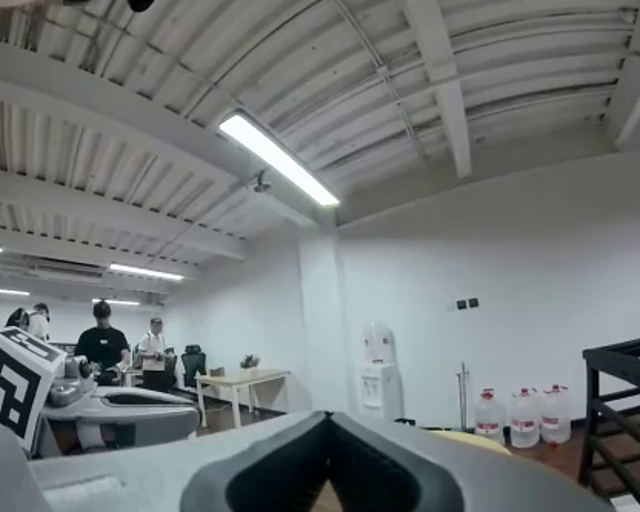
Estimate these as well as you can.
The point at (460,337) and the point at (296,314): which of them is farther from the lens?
point at (296,314)
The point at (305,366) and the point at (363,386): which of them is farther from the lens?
point at (305,366)
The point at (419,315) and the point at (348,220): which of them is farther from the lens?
point at (348,220)
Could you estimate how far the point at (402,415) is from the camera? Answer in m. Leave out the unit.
1.90
